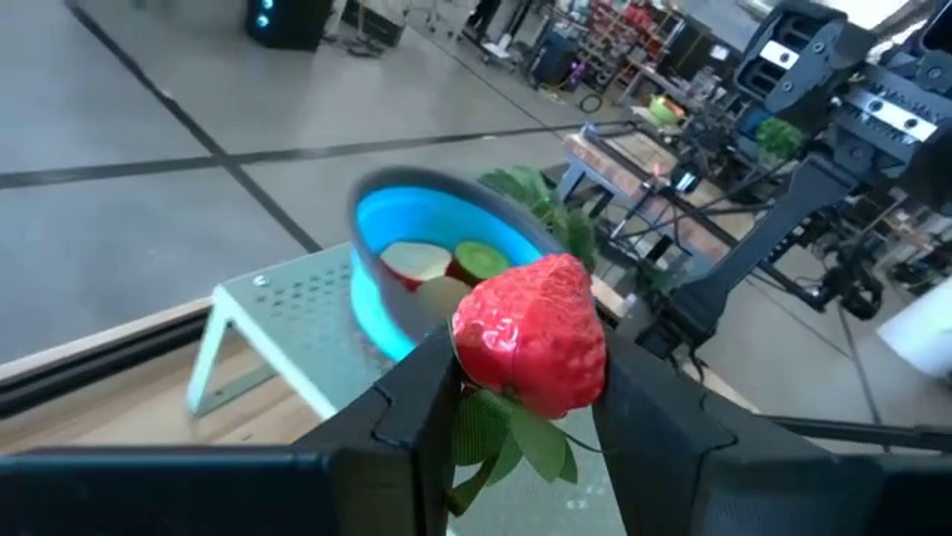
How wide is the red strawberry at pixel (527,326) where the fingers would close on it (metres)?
0.028 m.
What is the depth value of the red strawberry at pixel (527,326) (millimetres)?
88 mm.
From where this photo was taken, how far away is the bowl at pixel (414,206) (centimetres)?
40.3 cm.
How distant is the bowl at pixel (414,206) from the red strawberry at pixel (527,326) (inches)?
12.9 in.
